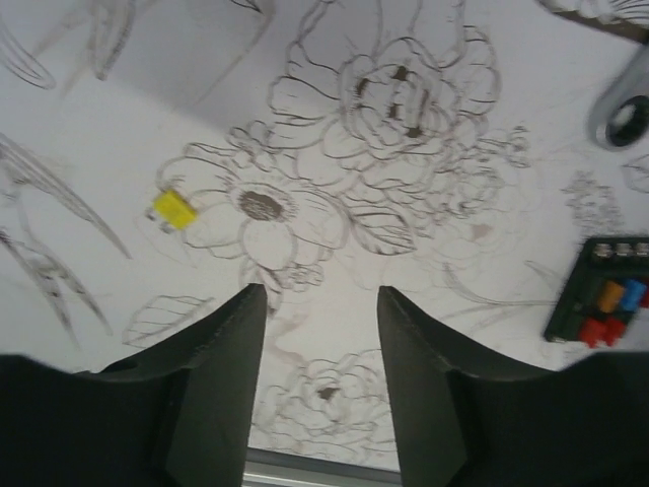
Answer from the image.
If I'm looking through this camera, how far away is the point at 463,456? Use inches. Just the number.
2.6
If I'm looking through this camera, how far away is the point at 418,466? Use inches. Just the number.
3.4
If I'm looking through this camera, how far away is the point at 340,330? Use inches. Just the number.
10.1
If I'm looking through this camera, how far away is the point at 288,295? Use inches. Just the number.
9.3
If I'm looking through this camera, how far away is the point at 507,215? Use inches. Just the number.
9.2
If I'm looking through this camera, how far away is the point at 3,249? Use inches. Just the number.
7.6
